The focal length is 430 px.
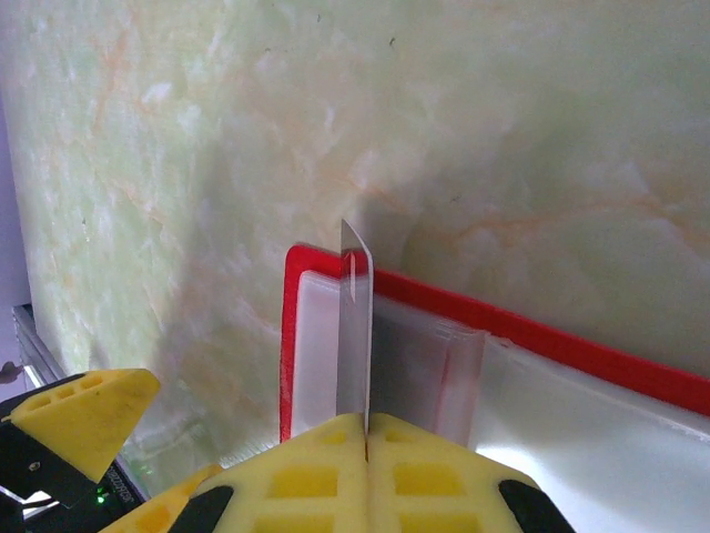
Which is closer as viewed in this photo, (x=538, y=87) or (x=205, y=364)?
(x=538, y=87)

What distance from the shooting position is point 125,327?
275 mm

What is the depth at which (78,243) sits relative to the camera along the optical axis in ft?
1.02

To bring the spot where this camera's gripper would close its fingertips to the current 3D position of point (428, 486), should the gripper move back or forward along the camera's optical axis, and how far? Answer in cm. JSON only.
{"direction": "back", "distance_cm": 2.1}

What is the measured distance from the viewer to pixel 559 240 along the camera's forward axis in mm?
92

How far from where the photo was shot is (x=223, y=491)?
0.06 metres

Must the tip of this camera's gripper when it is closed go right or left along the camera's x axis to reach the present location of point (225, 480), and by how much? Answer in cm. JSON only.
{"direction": "left", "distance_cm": 2.2}

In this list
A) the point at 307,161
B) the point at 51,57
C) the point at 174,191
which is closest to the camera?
the point at 307,161

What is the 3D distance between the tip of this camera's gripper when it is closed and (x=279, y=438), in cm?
9.9

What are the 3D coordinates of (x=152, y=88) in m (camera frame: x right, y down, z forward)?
(-0.094, -0.082, 0.197)

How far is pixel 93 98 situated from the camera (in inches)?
9.58

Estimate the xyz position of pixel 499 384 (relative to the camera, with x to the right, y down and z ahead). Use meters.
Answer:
(0.034, 0.028, 0.103)

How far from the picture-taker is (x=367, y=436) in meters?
0.08

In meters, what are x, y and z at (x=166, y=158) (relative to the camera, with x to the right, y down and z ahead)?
(-0.089, -0.050, 0.199)

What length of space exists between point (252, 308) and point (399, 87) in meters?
0.10

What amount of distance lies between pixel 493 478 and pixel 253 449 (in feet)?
0.51

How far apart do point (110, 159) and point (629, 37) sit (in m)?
0.25

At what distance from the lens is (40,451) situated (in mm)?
207

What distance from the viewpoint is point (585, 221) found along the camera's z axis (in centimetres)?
8.8

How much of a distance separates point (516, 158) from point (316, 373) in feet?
0.32

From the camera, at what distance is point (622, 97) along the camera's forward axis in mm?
80

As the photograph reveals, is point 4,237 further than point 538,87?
Yes

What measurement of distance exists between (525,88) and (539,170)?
0.02 meters

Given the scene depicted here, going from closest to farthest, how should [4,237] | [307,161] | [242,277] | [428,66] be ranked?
[428,66] < [307,161] < [242,277] < [4,237]

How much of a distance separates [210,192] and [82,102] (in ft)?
0.48

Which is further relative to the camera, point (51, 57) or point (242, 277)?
point (51, 57)

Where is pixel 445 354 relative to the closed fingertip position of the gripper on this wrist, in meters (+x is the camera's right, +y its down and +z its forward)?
(0.021, -0.014, 0.019)
